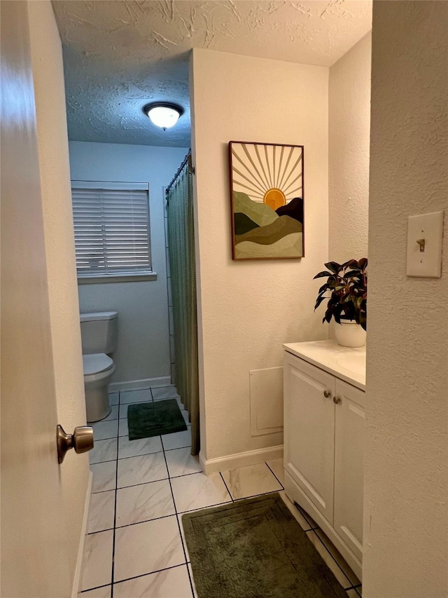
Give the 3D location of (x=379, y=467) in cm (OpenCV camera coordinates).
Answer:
(35, 38, 75)

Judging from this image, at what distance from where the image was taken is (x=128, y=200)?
3150 millimetres

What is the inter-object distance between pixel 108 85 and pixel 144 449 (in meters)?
2.37

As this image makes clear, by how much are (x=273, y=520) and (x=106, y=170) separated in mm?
2982

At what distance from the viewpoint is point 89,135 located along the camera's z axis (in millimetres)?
2797

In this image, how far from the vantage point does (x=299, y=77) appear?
1.93 m

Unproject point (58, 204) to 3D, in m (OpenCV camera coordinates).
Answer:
(-0.70, -0.40, 1.39)

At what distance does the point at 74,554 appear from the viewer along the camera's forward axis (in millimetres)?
1258

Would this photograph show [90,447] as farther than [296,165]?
No

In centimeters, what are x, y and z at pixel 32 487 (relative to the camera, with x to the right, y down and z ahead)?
(-24, 24, 41)

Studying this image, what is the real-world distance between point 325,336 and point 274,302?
1.41 ft

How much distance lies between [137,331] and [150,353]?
260 millimetres

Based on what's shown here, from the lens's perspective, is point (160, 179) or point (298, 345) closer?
point (298, 345)

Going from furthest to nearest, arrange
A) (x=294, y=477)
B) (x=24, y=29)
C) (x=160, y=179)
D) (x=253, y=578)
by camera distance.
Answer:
(x=160, y=179)
(x=294, y=477)
(x=253, y=578)
(x=24, y=29)

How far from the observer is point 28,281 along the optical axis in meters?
0.46

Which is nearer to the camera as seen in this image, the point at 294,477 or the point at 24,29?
the point at 24,29

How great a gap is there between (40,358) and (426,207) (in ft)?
2.34

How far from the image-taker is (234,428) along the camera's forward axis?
6.66 ft

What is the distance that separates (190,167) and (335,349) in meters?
1.30

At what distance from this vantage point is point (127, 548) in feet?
4.85

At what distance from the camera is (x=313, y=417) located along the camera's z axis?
1.50 meters

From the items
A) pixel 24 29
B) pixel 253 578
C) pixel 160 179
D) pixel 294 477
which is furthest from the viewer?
pixel 160 179

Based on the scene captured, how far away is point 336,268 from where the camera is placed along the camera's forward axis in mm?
1713
